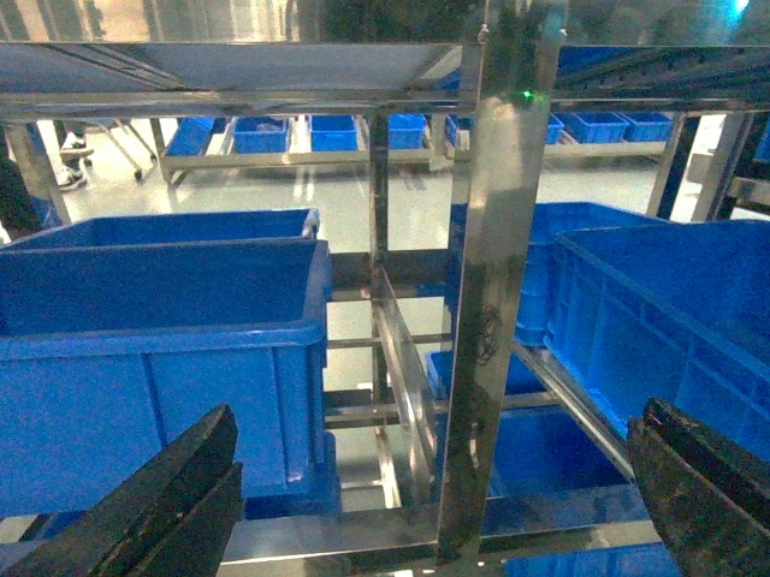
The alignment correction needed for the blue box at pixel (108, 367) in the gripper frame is 9.1 inches left and 6.5 inches down.
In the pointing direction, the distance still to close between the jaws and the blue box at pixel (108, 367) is 8.8 inches.
